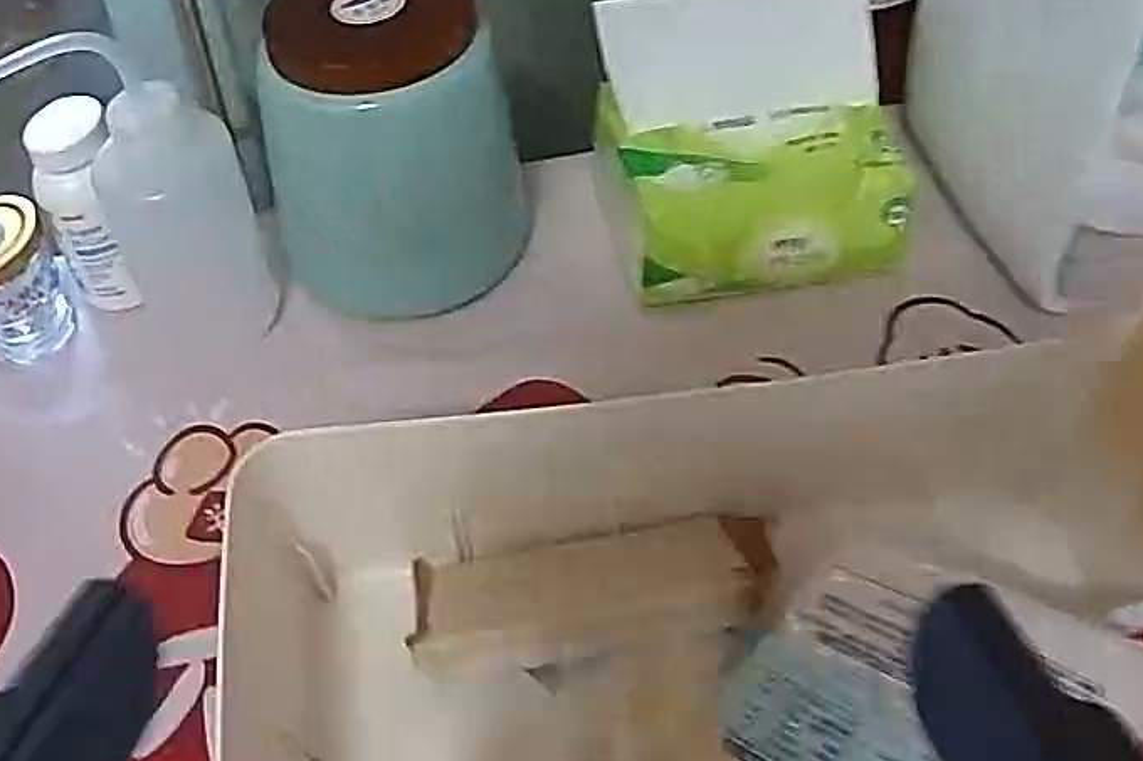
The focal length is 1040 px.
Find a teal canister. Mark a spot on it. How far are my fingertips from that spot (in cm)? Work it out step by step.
Where the fingertips would meet: pixel (519, 585), depth ≈ 13.1 cm
Teal canister: pixel (404, 199), depth ≈ 41.5 cm
Forward = object depth − fingertip depth = 41.5 − 13.1 = 28.4 cm
Right of the fingertips ≈ -4.7 cm
Down from the fingertips ≈ -8.2 cm
Straight-line distance = √(forward² + right² + down²) = √(28.4² + (-4.7)² + (-8.2)²) = 29.9 cm
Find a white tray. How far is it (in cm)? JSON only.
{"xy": [347, 760], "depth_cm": 33.4}
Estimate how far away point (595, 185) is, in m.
0.508
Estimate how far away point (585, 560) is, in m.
0.353
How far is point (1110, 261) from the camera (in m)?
0.412
